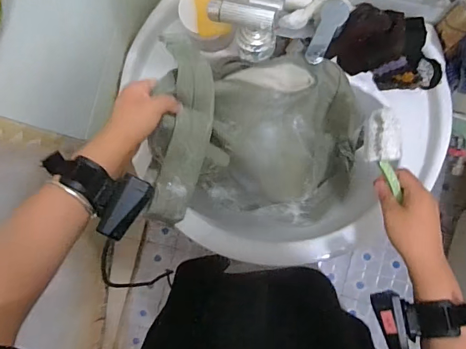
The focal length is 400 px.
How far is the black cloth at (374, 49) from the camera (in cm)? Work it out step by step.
Opposite edges: (329, 44), (442, 73)
Real size ≈ 18.1 cm
Apparent size = √((442 − 329)² + (73 − 44)²) = 117 px
Distance = focal length × real size ÷ apparent size = 400 × 18.1 ÷ 117 = 61.9 cm
